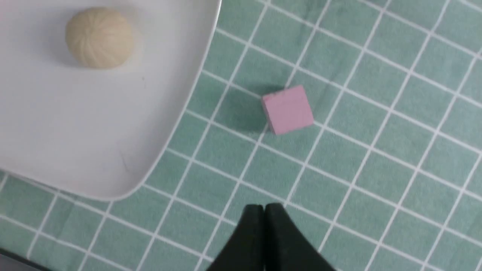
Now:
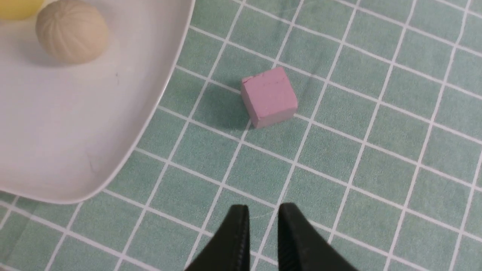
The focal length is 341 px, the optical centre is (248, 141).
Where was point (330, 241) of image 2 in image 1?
[329, 231]
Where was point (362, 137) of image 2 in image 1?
[369, 143]
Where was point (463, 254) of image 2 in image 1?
[441, 247]
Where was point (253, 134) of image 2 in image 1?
[269, 137]
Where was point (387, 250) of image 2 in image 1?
[377, 240]
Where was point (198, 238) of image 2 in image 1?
[218, 223]
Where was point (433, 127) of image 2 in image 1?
[438, 136]
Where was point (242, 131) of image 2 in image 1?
[259, 134]
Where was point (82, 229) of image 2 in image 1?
[119, 213]
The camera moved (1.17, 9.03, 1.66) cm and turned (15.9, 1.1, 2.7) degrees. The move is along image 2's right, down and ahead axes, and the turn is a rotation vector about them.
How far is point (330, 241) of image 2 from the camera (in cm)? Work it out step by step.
Match in image 1: (329, 231)
Lens distortion: small
Corrected for the turn = (329, 231) rotated by (-15.9, -1.1, -2.7) degrees = (339, 338)
Parallax in y = 338 − 241 = 97 px
Pixels from centre = 338 − 141 = 197 px
Depth = (focal length × move down − pixels from centre × move ahead) ÷ parallax = (341 × 9.03 − 197 × 1.66) ÷ 97 = (3079.23 − 327.02) ÷ 97 = 2752.21 ÷ 97 = 28.4 cm
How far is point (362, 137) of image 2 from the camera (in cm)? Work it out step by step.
Match in image 1: (369, 143)
Lens distortion: small
Corrected for the turn = (369, 143) rotated by (-15.9, -1.1, -2.7) degrees = (368, 234)
Parallax in y = 234 − 137 = 97 px
Pixels from centre = 234 − 141 = 93 px
Depth = (focal length × move down − pixels from centre × move ahead) ÷ parallax = (341 × 9.03 − 93 × 1.66) ÷ 97 = (3079.23 − 154.38) ÷ 97 = 2924.85 ÷ 97 = 30.2 cm
